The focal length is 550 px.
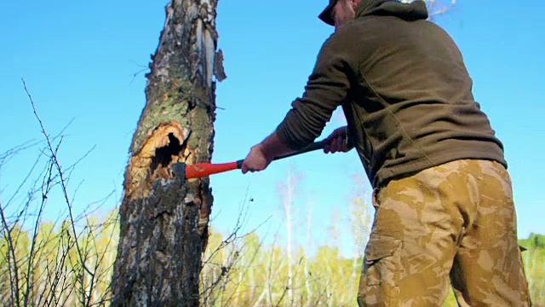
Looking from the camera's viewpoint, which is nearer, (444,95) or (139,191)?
(444,95)

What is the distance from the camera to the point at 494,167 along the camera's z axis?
91.4 inches

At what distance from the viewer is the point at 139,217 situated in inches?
170

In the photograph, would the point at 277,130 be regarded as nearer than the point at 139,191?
Yes

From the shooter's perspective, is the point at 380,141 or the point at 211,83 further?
the point at 211,83

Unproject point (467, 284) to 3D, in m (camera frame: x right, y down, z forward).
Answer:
(0.82, 0.55, 2.31)

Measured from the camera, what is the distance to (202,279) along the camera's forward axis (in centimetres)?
469

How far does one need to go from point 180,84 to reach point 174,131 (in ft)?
1.50

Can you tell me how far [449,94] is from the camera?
7.77 ft

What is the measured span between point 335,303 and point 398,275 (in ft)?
29.3

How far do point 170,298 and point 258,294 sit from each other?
7.96 meters

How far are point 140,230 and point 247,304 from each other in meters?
4.49

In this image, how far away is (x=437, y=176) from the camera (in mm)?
2223

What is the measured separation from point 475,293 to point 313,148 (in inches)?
52.2

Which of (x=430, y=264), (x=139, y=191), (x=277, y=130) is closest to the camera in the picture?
(x=430, y=264)

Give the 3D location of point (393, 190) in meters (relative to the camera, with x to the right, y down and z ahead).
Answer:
(0.51, 0.15, 2.29)

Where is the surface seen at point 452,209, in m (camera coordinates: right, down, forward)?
(0.72, 0.22, 2.20)

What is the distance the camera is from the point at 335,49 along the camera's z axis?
247cm

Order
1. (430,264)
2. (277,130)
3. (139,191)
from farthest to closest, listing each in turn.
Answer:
1. (139,191)
2. (277,130)
3. (430,264)

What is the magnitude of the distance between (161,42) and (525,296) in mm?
3809

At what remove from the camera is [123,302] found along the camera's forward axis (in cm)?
403

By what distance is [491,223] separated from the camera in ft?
7.44

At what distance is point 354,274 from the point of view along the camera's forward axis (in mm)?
10289
